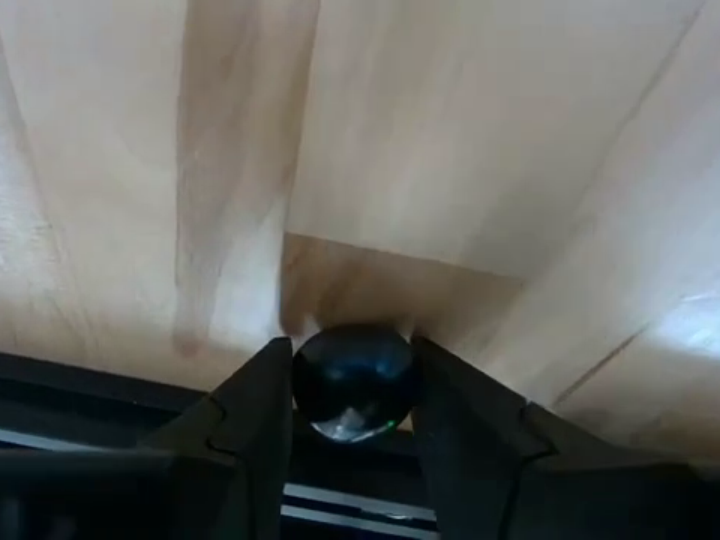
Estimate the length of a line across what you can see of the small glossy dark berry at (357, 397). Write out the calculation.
Actual size ≈ 2.3 cm
Opposite edges: (357, 324), (357, 441)
Apparent size = 441 - 324 = 117 px
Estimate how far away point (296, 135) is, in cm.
6.5
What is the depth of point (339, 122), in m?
0.06
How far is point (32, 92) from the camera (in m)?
0.06
